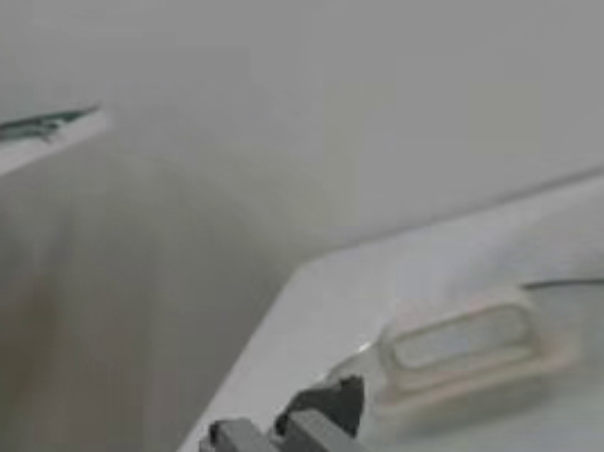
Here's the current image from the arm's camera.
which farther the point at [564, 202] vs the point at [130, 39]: the point at [130, 39]
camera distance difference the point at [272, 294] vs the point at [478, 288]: 272 millimeters
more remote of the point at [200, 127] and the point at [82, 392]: the point at [82, 392]
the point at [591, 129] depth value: 678 millimeters
